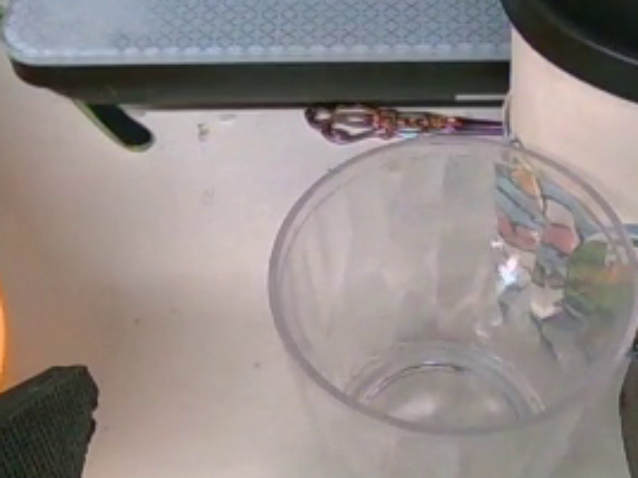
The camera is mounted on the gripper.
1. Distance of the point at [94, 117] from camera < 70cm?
Yes
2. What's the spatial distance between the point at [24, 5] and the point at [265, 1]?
7.3cm
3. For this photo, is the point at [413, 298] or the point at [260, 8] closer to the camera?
The point at [413, 298]
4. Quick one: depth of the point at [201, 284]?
27.9cm
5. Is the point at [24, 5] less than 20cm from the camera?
No
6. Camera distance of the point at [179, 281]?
28.1cm
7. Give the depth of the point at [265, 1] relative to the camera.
28.4cm
